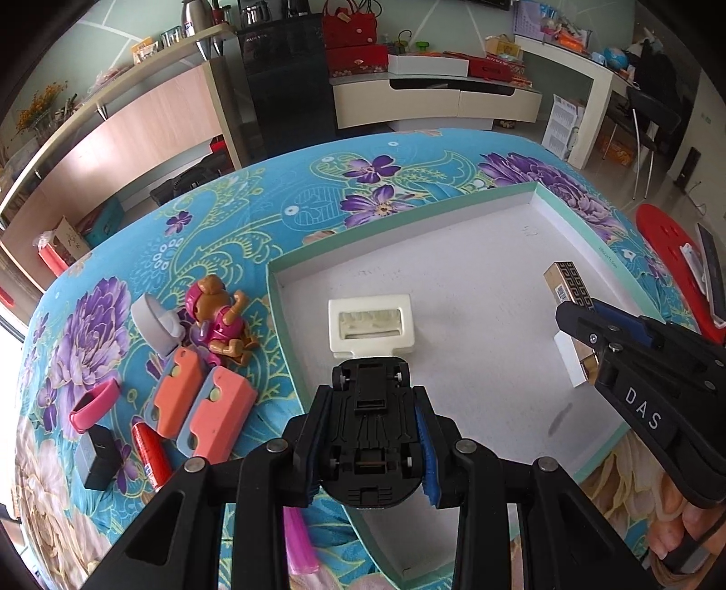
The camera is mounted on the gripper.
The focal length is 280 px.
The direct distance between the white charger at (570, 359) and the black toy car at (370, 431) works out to 161 millimeters.
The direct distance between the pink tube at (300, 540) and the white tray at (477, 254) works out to 251 millimeters.
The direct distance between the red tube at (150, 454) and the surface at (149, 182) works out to 1723 millimeters.
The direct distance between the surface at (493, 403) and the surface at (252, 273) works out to 221 millimeters.
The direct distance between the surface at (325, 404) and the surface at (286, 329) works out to 93 millimeters.
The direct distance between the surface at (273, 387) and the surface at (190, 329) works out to 105 millimeters.
